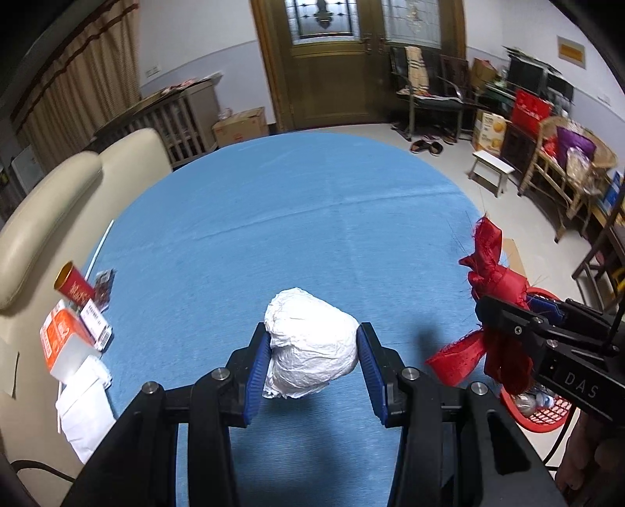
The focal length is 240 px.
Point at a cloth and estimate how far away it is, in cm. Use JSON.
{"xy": [313, 337], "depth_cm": 10.2}
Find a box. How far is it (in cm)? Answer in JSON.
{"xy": [246, 125], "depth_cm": 179.6}
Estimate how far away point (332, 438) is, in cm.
17.2
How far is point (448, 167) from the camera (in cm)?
151.6
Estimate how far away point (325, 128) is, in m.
2.23
